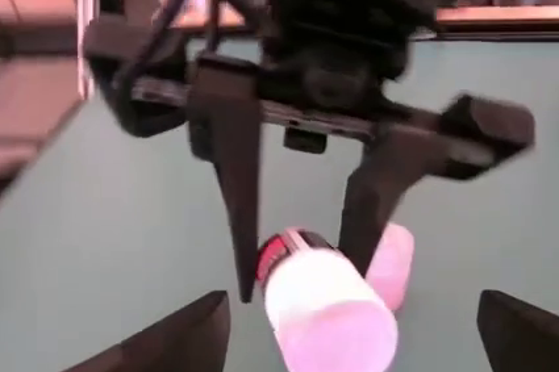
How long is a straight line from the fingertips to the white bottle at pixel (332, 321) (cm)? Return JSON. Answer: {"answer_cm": 0.7}
